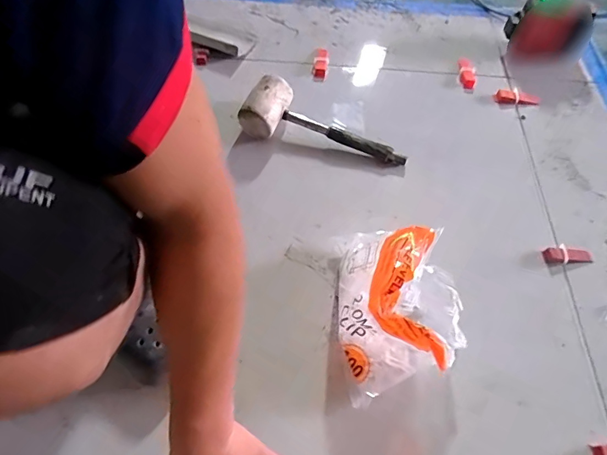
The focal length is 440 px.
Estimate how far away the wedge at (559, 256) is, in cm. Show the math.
Opposite edges: (542, 257), (589, 253)
Actual size ≈ 7.1 cm
Size in pixels = √((589 − 542)² + (257 − 253)²) = 47 px
Distance = focal length × actual size / size in pixels = 440 × 7.1 / 47 = 66.5 cm
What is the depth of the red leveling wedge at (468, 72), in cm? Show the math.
Opposite edges: (465, 58), (469, 90)
Actual size ≈ 6.5 cm
Size in pixels = √((469 − 465)² + (90 − 58)²) = 32 px
Distance = focal length × actual size / size in pixels = 440 × 6.5 / 32 = 89.4 cm
